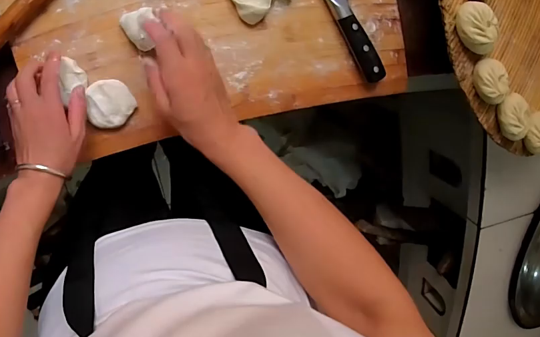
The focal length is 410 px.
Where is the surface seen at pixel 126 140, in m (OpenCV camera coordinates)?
(-0.171, -0.038, 0.479)

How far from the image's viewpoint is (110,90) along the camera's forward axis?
44.9 centimetres

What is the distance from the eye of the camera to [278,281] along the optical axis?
0.369 m

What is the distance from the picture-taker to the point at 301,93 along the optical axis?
0.529 metres

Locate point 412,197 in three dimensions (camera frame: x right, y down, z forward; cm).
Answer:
(39.2, 5.7, 107.5)

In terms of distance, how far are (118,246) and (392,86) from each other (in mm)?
425

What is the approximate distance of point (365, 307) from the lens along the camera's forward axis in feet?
1.113

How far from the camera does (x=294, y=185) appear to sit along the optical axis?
0.396 meters

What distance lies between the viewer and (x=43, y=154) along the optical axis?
37.4 cm

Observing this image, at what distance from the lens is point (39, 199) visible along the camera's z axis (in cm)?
35.8

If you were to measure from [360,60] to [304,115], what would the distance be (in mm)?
819

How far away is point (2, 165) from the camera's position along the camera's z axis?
0.466m

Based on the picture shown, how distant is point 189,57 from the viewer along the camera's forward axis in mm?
385

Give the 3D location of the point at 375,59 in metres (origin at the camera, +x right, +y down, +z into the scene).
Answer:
(0.142, -0.145, 0.512)

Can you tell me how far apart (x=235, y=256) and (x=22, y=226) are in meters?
0.206
